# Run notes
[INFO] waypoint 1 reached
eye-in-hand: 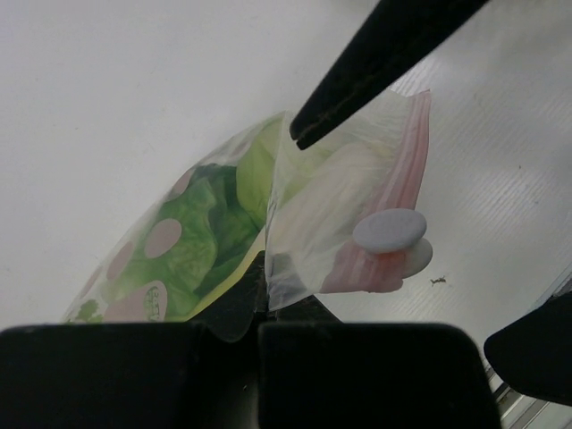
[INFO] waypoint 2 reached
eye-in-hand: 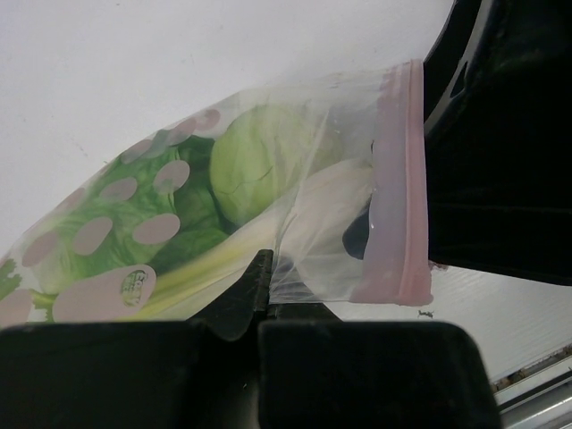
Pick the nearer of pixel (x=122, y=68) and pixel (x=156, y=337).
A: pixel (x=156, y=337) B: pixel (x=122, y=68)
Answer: A
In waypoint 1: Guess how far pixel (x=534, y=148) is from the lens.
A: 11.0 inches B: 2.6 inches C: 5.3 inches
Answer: A
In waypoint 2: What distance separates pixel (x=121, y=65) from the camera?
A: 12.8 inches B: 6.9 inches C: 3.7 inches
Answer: A
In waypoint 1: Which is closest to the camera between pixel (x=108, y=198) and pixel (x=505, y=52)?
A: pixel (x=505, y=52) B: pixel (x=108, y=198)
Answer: A
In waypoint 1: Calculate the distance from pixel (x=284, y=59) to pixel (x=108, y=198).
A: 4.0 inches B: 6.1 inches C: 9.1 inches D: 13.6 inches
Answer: C
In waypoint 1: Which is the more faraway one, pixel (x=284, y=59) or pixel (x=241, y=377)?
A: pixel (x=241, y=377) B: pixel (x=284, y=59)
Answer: B
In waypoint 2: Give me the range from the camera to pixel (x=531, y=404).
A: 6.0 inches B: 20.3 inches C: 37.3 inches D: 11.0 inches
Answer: D
